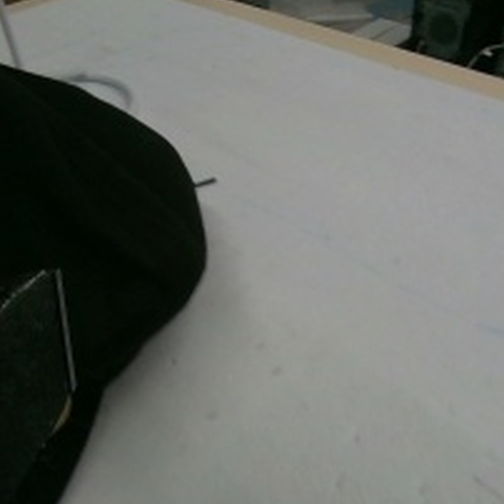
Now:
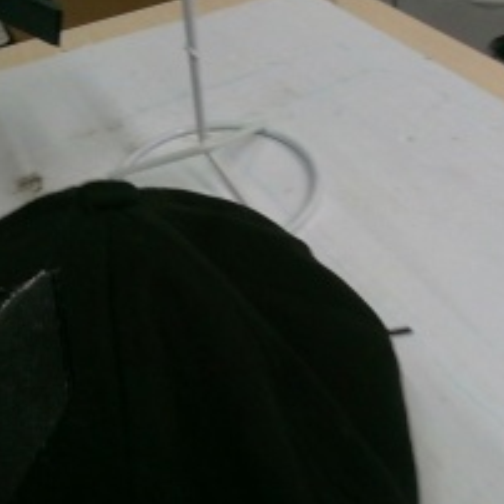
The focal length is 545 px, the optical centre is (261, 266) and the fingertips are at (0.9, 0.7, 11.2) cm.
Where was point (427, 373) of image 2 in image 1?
[228, 202]
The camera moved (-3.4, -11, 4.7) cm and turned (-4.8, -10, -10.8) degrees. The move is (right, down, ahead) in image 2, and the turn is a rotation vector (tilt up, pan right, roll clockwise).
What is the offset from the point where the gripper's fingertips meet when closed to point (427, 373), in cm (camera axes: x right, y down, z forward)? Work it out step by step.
Same point in image 1: (228, 202)
Lens distortion: small
With the camera's turn undone = (228, 202) rotated by (4.8, 10, 10.8) degrees = (340, 159)
Parallax in y = 159 - 373 = -214 px
Pixels from centre = 159 - 266 = -107 px
Depth = (focal length * move down - pixels from centre * move ahead) / parallax = (545 * (-11) - (-107) * 4.7) / (-214) = (-5995 - (-502.9)) / (-214) = -5492.1 / (-214) = 25.7 cm
Right of the camera = (x - centre x) * depth / focal length = (427 - 261) * 25.7 / 545 = 7.8 cm
Down from the camera = (y - centre y) * depth / focal length = (373 - 266) * 25.7 / 545 = 5.0 cm
From the fingertips = (right, down, depth) - fingertips = (7.8, 5.0, 25.7) - (0.9, 0.7, 11.2) = (6.9, 4.3, 14.5) cm
Would the fingertips close on that exact spot? no
